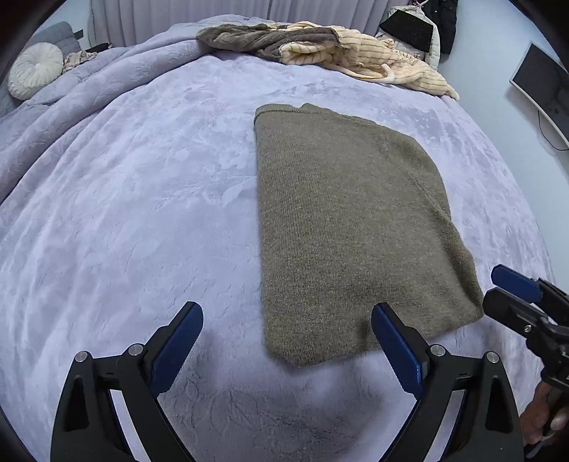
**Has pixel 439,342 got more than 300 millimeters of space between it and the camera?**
no

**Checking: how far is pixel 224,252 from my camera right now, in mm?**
177 millimeters

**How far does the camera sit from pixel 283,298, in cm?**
13.7 centimeters

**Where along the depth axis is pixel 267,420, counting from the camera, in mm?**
116 millimeters

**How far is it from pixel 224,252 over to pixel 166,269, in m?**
0.052 meters

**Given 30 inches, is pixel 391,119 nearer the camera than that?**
yes

